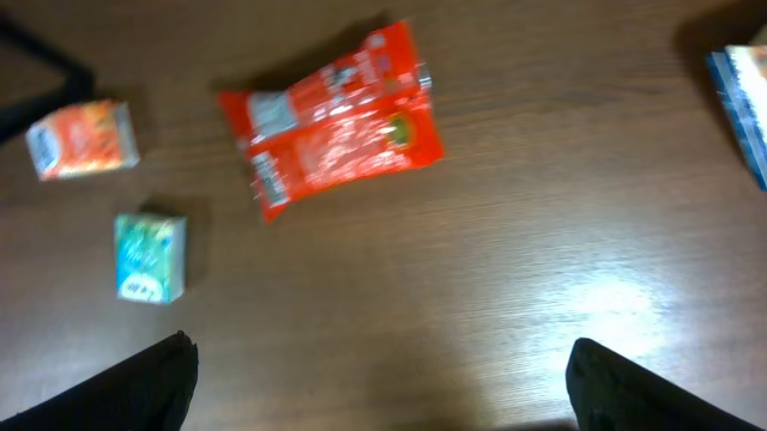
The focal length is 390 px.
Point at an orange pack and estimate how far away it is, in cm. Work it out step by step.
Location: (337, 131)
Opposite edges: (248, 158), (430, 86)
Size in pixels = sqrt((430 - 248)^2 + (158 - 86)^2) = 196 px
Actual size: about 15.8 cm
Distance from the camera = focal length * actual size / size in pixels = 390 * 15.8 / 196 = 31.4 cm
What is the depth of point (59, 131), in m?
0.322
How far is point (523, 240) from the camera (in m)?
0.352
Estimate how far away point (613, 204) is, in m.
0.344
